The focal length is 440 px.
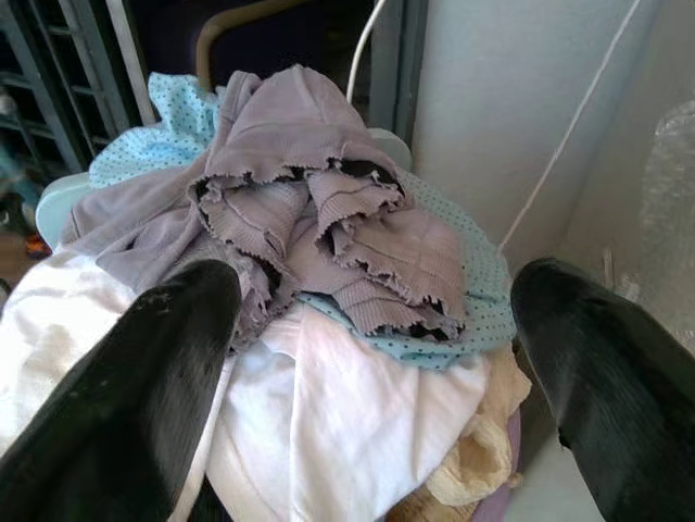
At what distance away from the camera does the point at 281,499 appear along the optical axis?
21.4cm

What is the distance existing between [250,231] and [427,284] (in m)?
0.099

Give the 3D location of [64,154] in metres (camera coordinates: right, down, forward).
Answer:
(-0.772, -0.278, 1.187)

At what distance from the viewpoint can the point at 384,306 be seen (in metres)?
0.234

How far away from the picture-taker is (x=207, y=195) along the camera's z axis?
24.2cm

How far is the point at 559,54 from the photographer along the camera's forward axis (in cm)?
73.4

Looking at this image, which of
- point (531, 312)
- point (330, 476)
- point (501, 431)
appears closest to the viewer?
point (531, 312)

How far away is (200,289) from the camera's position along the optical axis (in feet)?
0.273

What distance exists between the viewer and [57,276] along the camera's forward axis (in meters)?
0.285

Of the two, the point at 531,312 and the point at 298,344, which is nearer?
the point at 531,312

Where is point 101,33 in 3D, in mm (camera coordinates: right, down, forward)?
(-575, -516, 1016)

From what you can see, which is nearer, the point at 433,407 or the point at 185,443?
the point at 185,443

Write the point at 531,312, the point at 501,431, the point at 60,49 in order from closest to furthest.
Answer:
the point at 531,312, the point at 501,431, the point at 60,49

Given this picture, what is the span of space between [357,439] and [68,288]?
0.199 meters

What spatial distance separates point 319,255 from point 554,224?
81.4 centimetres

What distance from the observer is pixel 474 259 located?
1.028ft

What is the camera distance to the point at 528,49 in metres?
0.744

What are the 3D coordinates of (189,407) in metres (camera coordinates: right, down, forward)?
(-0.028, 0.025, 0.075)

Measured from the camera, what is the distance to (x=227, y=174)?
0.791 ft

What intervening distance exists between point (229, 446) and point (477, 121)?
772mm

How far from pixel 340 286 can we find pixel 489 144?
72.1cm

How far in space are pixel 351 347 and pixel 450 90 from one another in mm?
717
